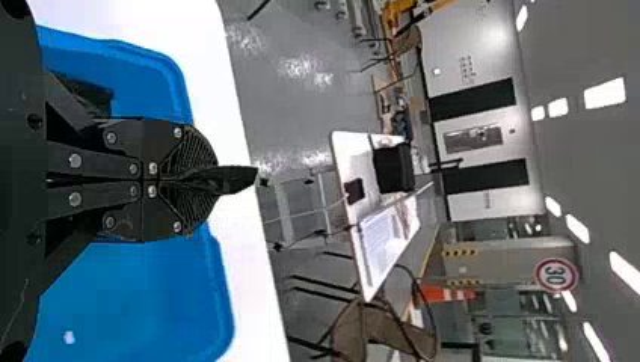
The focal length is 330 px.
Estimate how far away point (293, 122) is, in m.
2.36
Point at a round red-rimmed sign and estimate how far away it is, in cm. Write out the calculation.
Pixel: (556, 275)
Endpoints: (556, 258), (556, 293)
Size in the image = 293 - 258 = 35 px
Physical size ≈ 46.5 cm
Distance = focal length * physical size / size in the image = 330 * 46.5 / 35 = 438.4 cm
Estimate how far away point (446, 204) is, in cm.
885.8
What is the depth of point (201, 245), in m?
0.35
